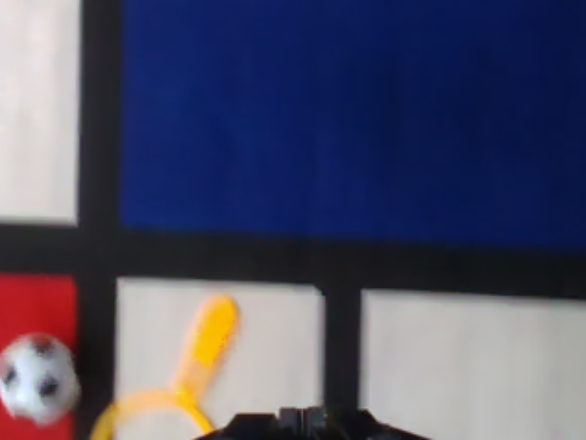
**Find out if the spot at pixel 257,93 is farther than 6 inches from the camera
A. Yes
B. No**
A

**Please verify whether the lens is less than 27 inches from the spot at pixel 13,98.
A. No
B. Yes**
B

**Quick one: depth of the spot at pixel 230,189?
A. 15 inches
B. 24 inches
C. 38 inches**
A

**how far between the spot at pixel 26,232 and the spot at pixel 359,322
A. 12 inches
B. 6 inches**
B

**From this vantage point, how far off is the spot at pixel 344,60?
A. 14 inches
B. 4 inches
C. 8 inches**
A

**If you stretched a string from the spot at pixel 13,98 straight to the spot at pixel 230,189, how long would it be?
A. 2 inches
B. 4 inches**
B

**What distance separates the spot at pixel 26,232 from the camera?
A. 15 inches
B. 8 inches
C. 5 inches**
A

